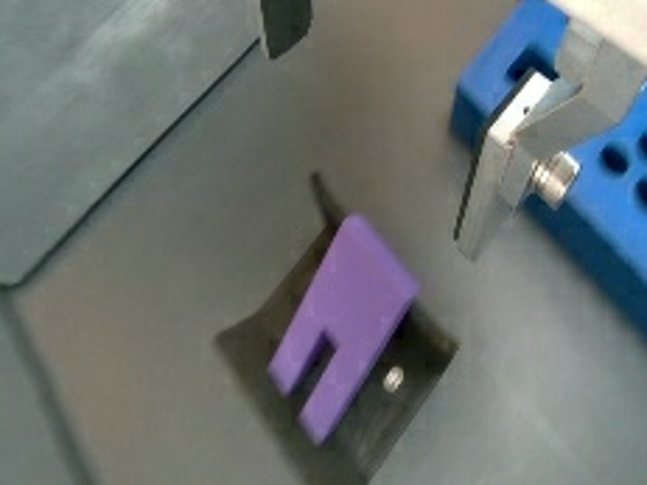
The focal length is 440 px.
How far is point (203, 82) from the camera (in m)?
0.389
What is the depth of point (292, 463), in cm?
26.6
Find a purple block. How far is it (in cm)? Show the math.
Location: (359, 292)
Edges: (301, 307), (378, 353)
Apparent size = sqrt((378 - 301)**2 + (353 - 307)**2) = 90 px
Actual size ~ 5.5 cm
Depth = focal length * actual size / apparent size = 440 * 5.5 / 90 = 26.9 cm
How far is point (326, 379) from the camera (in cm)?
27.5
